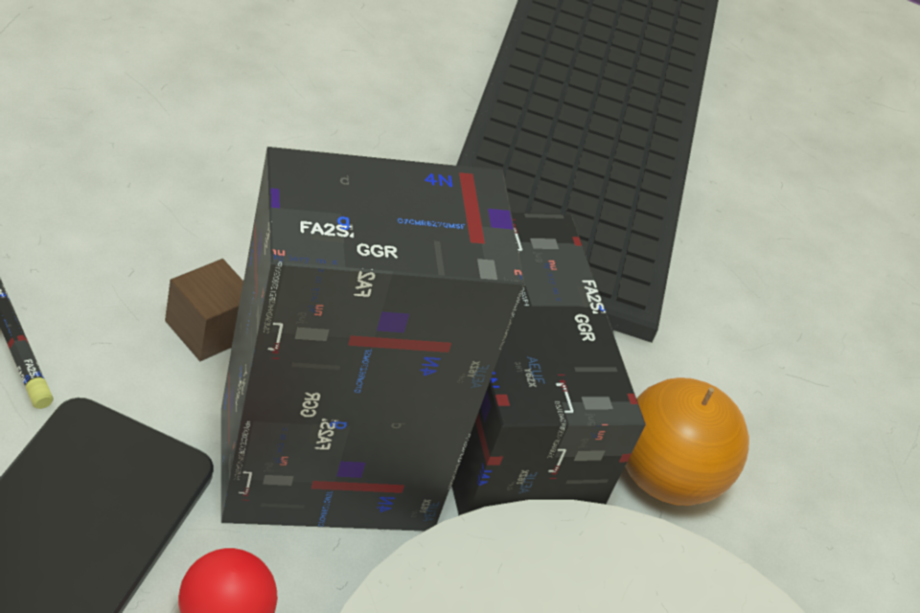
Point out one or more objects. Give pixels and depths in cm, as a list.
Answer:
- box (363, 338): 56.9 cm

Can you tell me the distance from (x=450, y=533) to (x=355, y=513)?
44mm

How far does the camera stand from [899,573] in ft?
2.350

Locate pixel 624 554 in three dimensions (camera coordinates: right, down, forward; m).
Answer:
(0.074, 0.111, 0.666)

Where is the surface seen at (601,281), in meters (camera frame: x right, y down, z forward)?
(0.075, -0.014, 0.787)

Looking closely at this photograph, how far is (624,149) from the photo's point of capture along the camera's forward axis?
0.871 meters

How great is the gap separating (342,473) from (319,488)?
14 millimetres

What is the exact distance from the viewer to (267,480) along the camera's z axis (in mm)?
628

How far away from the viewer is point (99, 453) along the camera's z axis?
0.649 m

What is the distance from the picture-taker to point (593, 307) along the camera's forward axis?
684mm

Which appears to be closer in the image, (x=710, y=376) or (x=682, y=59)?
(x=710, y=376)

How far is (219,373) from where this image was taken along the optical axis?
2.318 ft

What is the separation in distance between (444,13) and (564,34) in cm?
8.0

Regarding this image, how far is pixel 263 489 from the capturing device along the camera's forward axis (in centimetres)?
63.3

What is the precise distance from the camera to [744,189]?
2.950ft

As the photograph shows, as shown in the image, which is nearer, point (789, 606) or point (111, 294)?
point (789, 606)

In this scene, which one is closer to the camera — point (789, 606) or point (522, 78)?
point (789, 606)

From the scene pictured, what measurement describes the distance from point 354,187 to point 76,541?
0.628ft
